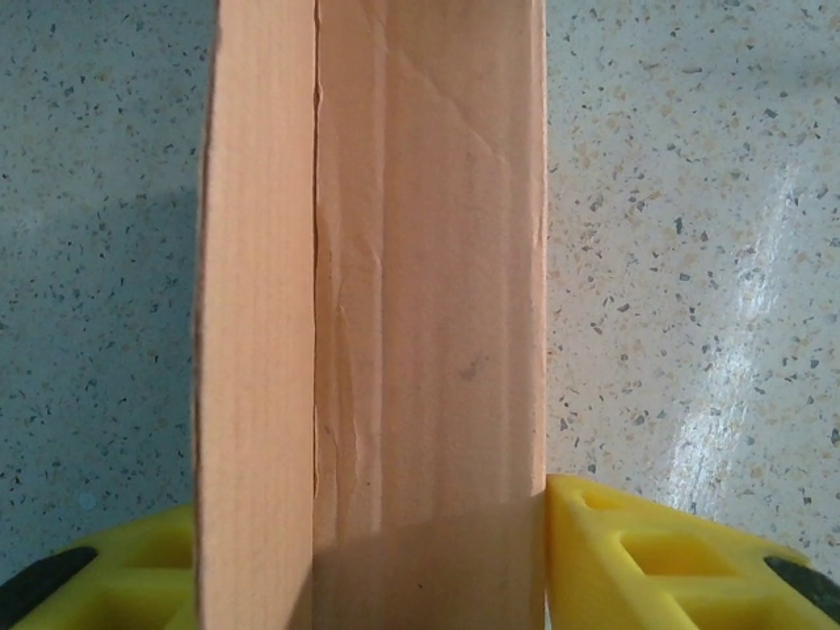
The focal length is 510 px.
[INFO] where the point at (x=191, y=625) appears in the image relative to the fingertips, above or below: below
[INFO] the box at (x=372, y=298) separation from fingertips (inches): 1.6
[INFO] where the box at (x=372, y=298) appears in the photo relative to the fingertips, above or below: above
